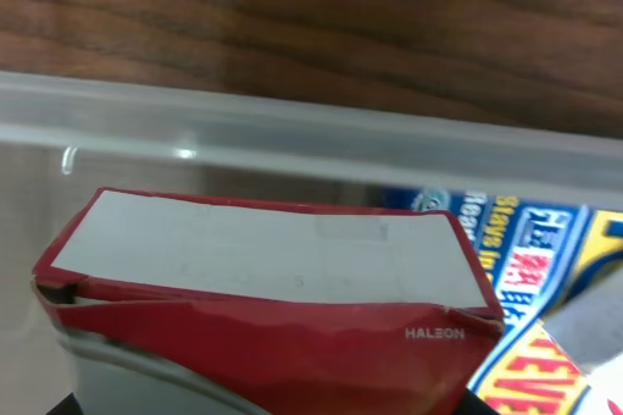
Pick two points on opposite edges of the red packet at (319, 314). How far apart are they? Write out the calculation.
Real size: about 6.7 cm
Edge pixels: (49, 314), (501, 314)
Size in the image = 501 - 49 = 452 px
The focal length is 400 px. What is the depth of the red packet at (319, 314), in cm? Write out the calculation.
Depth = focal length * real size / size in the image = 400 * 6.7 / 452 = 5.9 cm
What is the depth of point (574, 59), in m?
0.12
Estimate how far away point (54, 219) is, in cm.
15.0
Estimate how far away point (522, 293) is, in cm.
11.5
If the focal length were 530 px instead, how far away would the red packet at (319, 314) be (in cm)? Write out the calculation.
Depth = focal length * real size / size in the image = 530 * 6.7 / 452 = 7.9 cm
